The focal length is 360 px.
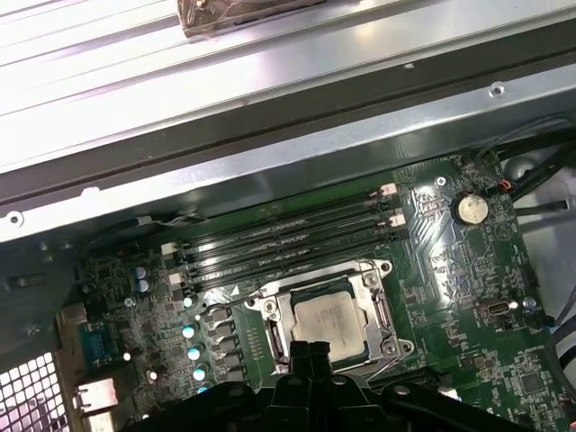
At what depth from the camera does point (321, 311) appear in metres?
0.23

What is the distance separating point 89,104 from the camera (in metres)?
0.28

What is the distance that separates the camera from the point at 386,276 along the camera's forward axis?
9.54 inches

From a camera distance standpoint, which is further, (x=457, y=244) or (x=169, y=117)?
(x=169, y=117)

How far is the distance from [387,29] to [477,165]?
126 mm

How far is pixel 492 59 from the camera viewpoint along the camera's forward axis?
0.10 meters

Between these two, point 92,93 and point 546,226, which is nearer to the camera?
point 546,226

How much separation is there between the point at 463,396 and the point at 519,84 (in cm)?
21.7

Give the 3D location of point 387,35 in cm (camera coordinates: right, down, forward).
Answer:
(7.9, -14.3, 27.5)

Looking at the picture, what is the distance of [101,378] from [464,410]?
21.0 centimetres

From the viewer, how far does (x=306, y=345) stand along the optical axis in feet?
0.48

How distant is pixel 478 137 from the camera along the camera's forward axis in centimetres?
21.8

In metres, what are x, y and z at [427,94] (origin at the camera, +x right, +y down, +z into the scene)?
(0.039, -0.035, 0.097)

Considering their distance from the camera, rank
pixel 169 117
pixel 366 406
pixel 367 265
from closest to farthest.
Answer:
pixel 366 406 → pixel 367 265 → pixel 169 117

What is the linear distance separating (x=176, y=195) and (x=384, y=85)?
0.212 ft

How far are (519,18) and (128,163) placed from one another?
31.1 cm

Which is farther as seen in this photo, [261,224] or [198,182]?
[261,224]

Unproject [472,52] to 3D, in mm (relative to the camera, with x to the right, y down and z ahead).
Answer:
(51, -46, 97)

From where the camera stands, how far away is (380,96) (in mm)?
97

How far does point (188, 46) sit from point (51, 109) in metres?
0.12

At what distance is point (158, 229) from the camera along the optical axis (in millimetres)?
239

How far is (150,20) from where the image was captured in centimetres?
27.8

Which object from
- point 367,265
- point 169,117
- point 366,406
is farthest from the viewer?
point 169,117
